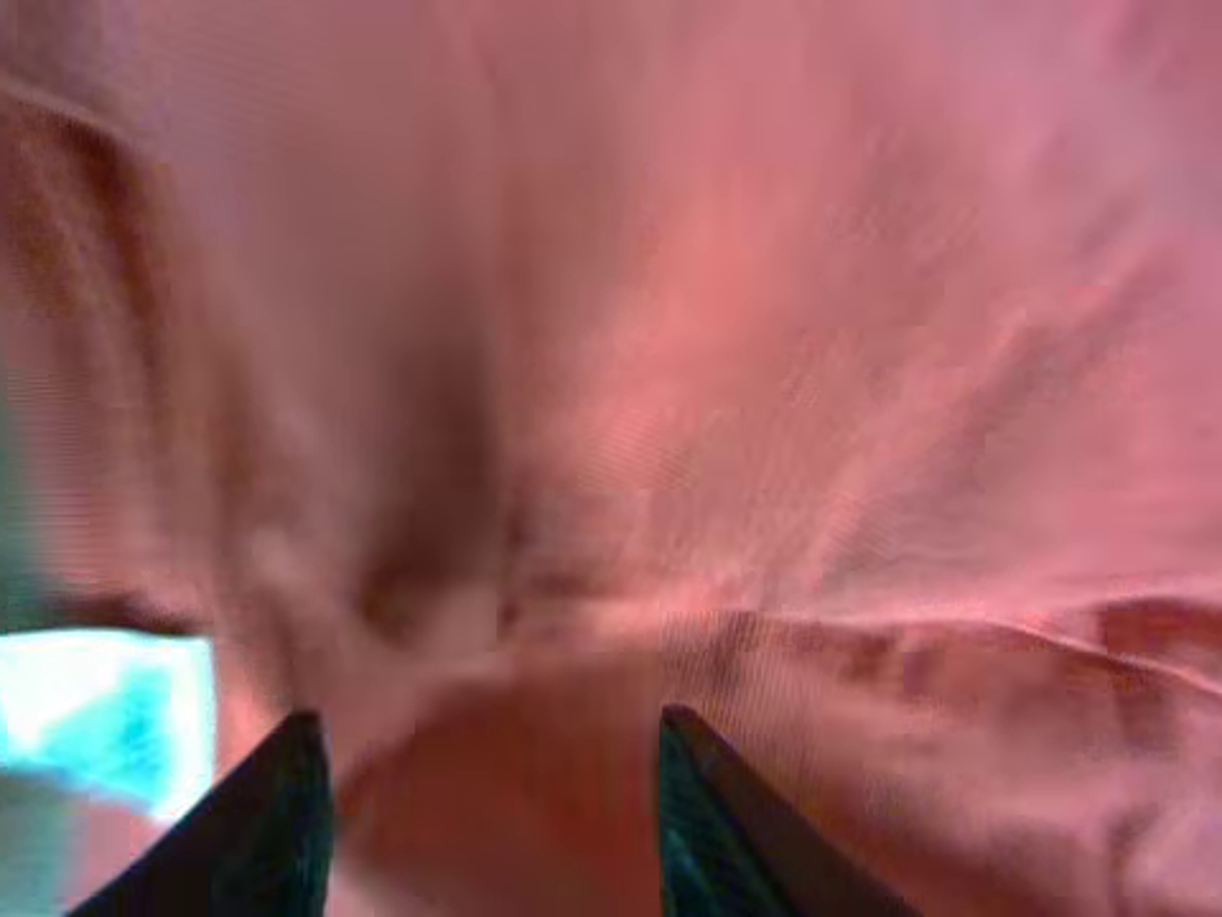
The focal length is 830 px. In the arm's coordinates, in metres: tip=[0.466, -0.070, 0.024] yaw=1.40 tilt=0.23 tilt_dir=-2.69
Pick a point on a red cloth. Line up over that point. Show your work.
Red cloth: pixel (630, 355)
Where the gripper would land: (521, 627)
Gap right in the image ≈ 0.014 m
Gap up in the image ≈ 0.042 m
Image right, in the arm's axes = (cos(yaw), sin(yaw)) = (cos(1.40), sin(1.40)) = (0.170, 0.985)
Image up, in the arm's axes = (-sin(yaw), cos(yaw)) = (-0.985, 0.170)
Move = gap right × image right + gap up × image up = 0.014 × (0.170, 0.985) + 0.042 × (-0.985, 0.170) = (-0.039, 0.021) m
Goal = tip + move = (0.466, -0.070) + (-0.039, 0.021) = (0.427, -0.049) m
Distance to move = √((-0.039)² + 0.021²) = 0.044 m
Lined up already (within 0.02 m)? 0.044 ≥ 0.02, so no
